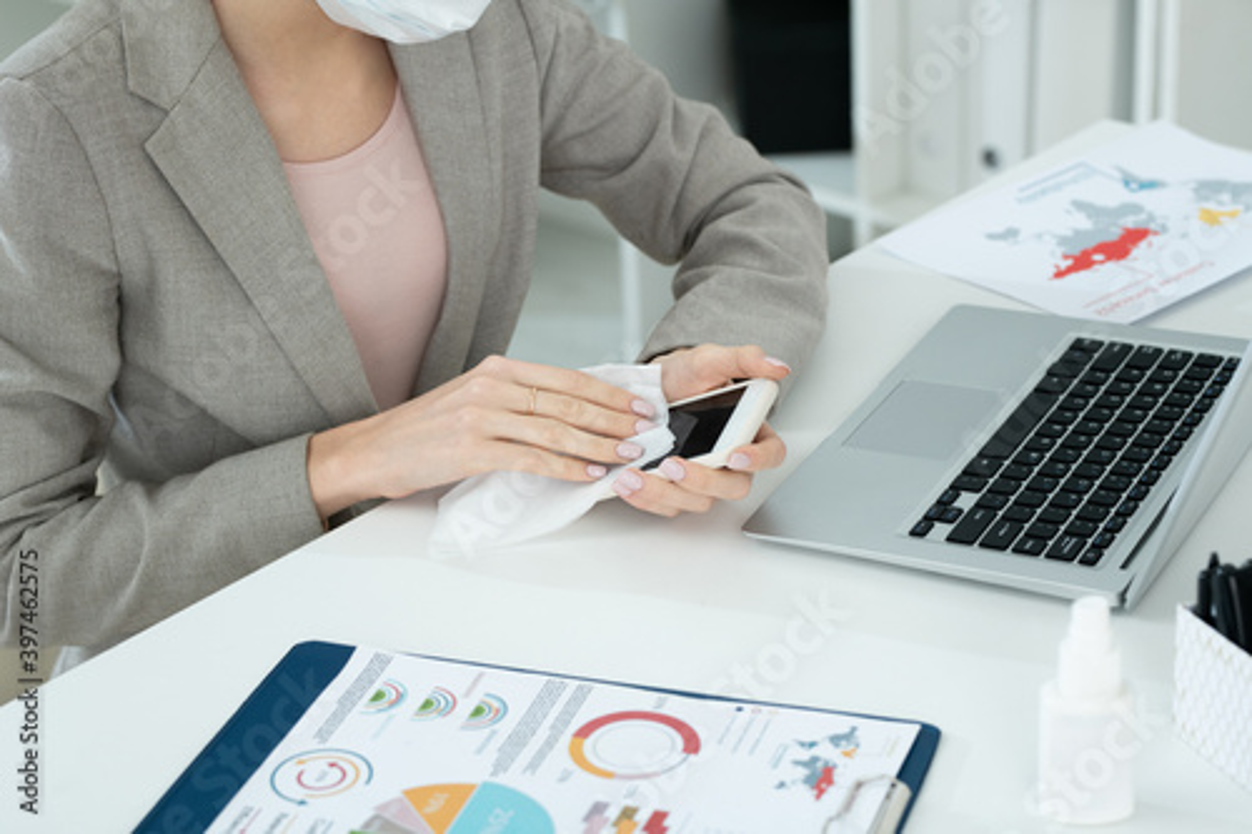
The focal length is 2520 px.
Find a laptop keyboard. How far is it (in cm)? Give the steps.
Position in the image: (1080, 452)
Endpoints: (950, 542), (1213, 354)
Apparent size = sqrt((1213 - 950)^2 + (542 - 354)^2) = 323 px
True size ≈ 16.2 cm
Depth = focal length * true size / apparent size = 2520 * 16.2 / 323 = 126.4 cm
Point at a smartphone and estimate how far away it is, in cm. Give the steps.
Position in the image: (717, 422)
Endpoints: (642, 467), (777, 386)
Apparent size = sqrt((777 - 642)^2 + (467 - 386)^2) = 157 px
True size ≈ 7.9 cm
Depth = focal length * true size / apparent size = 2520 * 7.9 / 157 = 126.8 cm
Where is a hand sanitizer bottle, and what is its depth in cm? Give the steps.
Position in the image: (1087, 725)
Endpoints: (1085, 822), (1090, 597)
Apparent size = sqrt((1090 - 1085)^2 + (822 - 597)^2) = 225 px
True size ≈ 9.0 cm
Depth = focal length * true size / apparent size = 2520 * 9.0 / 225 = 100.8 cm
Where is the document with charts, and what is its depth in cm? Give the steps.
Position in the image: (554, 757)
Endpoints: (201, 757), (922, 765)
Apparent size = sqrt((922 - 201)^2 + (765 - 757)^2) = 721 px
True size ≈ 30.8 cm
Depth = focal length * true size / apparent size = 2520 * 30.8 / 721 = 107.7 cm
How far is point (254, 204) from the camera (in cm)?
137.8
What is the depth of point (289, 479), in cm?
131.2
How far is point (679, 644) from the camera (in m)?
1.156
